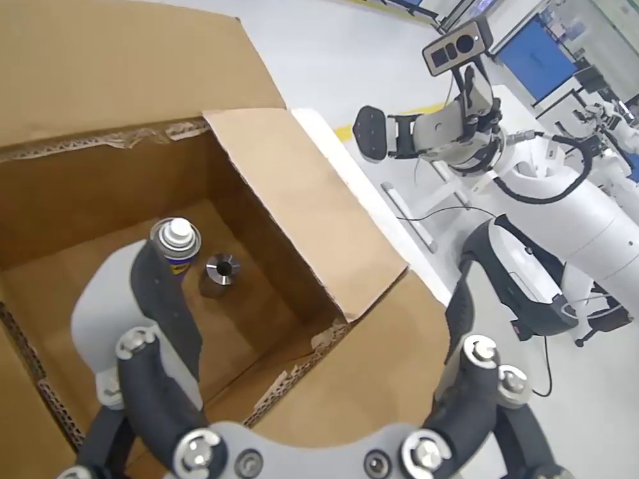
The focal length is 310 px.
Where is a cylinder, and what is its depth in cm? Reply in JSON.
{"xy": [220, 272], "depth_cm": 34.5}
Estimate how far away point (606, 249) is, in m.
0.334
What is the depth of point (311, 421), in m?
0.199
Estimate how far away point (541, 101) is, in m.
5.613
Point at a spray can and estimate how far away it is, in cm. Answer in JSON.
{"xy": [175, 236], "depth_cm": 26.2}
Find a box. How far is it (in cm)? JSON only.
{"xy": [64, 124], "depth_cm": 20.4}
